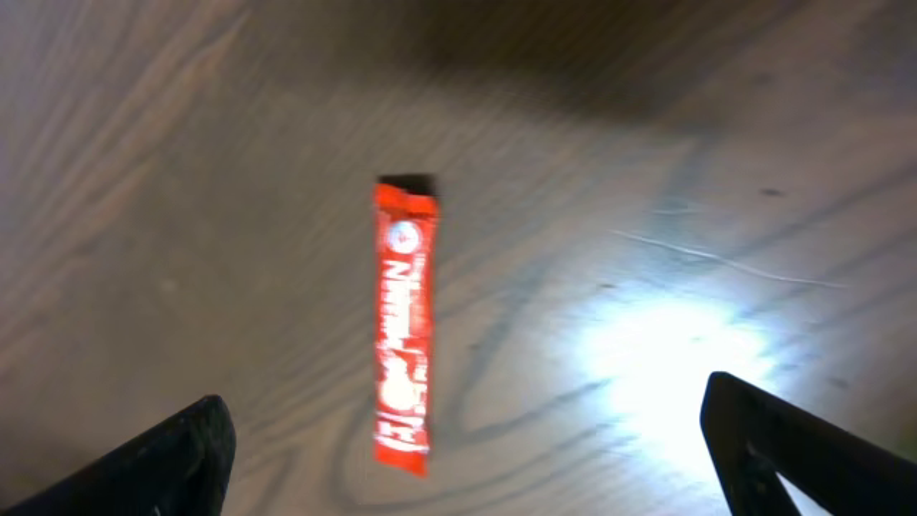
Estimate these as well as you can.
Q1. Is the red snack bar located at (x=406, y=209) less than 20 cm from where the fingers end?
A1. Yes

